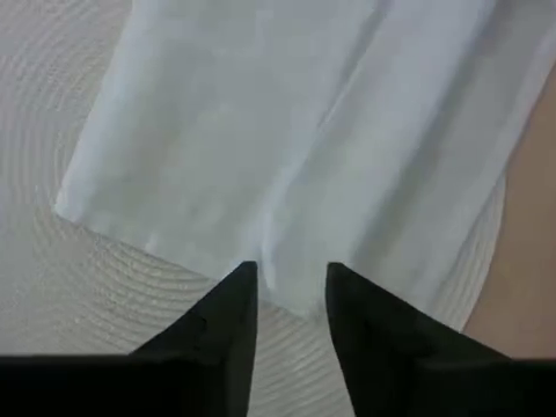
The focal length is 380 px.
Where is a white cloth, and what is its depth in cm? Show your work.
Position in the image: (305, 125)
Edges: (73, 157), (506, 157)
Span in pixels = 506 − 73 = 433 px
Physical span ≈ 25.1 cm
Distance = focal length × physical span ÷ span in pixels = 380 × 25.1 ÷ 433 = 22.0 cm
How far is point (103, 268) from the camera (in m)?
0.216
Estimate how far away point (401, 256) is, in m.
0.219
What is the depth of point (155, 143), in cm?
21.2
